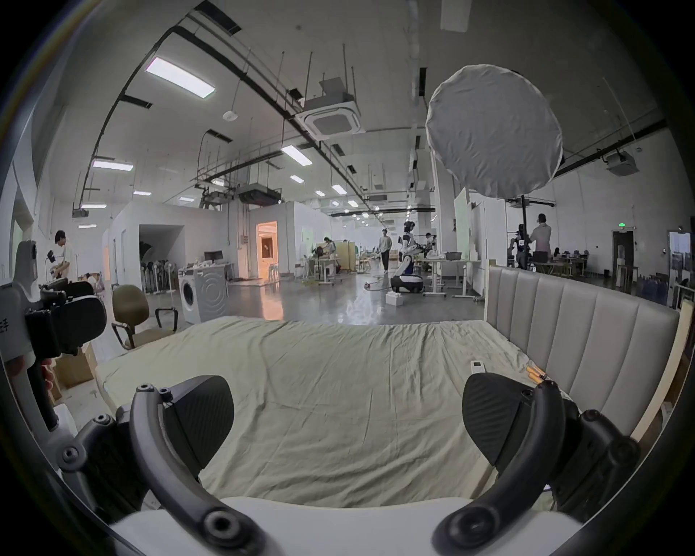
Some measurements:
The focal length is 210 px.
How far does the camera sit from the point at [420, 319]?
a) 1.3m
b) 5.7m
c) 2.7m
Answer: c)
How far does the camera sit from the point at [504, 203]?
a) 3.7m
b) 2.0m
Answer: b)
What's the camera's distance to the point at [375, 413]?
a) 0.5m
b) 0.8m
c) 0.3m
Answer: a)
